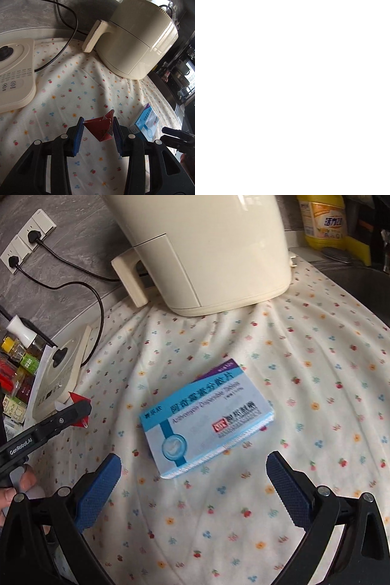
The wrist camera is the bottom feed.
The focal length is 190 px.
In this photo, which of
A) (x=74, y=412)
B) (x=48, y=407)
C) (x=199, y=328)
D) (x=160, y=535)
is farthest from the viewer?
(x=48, y=407)

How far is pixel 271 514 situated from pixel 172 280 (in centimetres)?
26.0

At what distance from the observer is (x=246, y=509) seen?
0.380 ft

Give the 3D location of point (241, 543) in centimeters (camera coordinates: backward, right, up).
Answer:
(-10.2, 3.6, -11.6)

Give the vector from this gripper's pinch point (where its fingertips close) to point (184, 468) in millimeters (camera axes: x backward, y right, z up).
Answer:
(-8, -8, -17)

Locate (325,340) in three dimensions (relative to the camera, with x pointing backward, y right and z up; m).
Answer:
(-0.162, 0.145, 0.057)

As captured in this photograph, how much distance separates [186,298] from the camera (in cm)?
21.7

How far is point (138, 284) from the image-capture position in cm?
27.0

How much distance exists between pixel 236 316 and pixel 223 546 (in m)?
0.251

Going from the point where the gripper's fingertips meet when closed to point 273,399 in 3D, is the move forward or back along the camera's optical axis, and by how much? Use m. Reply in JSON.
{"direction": "forward", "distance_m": 0.028}

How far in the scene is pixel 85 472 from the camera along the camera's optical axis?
0.189 m

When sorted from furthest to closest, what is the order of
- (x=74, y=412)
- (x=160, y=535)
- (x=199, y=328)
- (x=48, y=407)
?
(x=48, y=407) → (x=199, y=328) → (x=74, y=412) → (x=160, y=535)

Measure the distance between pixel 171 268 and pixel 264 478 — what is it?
233 mm

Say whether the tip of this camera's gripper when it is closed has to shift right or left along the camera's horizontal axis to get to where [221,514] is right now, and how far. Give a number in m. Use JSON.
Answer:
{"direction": "right", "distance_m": 0.022}

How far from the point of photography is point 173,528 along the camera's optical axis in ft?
0.409

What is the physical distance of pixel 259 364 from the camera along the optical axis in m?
0.179

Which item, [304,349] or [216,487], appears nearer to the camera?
[216,487]

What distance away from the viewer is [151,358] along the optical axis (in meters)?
0.239

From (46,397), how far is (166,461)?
0.323 metres

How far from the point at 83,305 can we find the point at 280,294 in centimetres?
45.9

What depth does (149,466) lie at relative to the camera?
0.542ft

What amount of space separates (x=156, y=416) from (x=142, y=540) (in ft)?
0.402

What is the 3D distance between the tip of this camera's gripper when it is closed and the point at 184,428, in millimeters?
25

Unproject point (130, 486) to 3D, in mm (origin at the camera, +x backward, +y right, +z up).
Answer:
(-159, -65, -96)

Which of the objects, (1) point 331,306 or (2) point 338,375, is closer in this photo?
(2) point 338,375

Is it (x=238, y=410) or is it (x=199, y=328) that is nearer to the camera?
(x=238, y=410)

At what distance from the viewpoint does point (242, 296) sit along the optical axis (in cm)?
20.9
